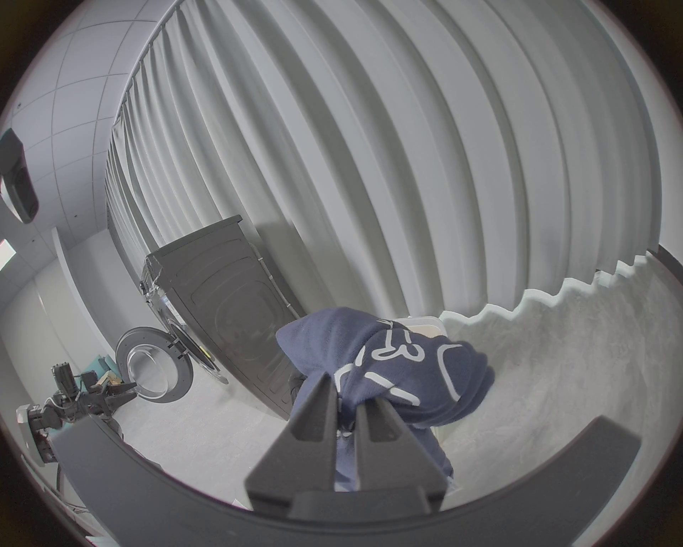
**Question:** I'd like to know the distance between pixel (192, 355) and pixel (232, 214). (in mm) Answer in JSON.
**Answer:** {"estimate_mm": 787}

**Question:** Which is farther out, pixel (398, 229) or pixel (291, 238)? Answer in JSON.
**Answer:** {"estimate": "pixel (291, 238)"}

**Question:** Tell me by how much pixel (232, 214) is farther from the camera than pixel (344, 202). (in mm) Answer in JSON.
**Answer:** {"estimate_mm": 235}

